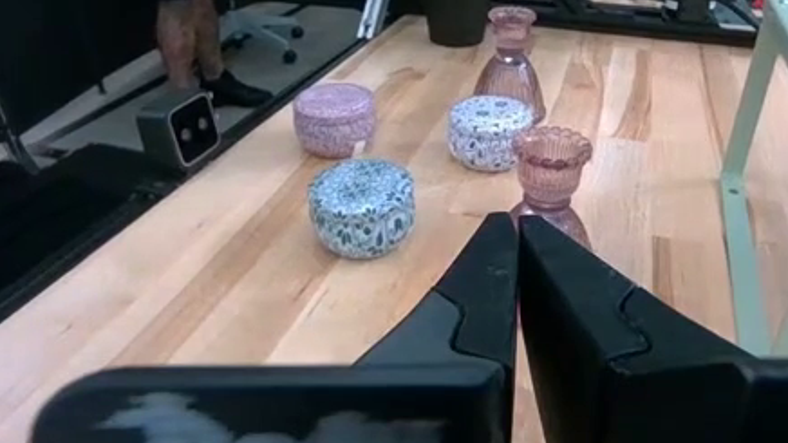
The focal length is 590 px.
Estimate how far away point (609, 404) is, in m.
0.062
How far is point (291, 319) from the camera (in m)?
0.306
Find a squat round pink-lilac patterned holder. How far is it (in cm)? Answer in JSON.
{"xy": [335, 111], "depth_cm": 43.2}
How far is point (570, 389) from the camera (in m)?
0.075
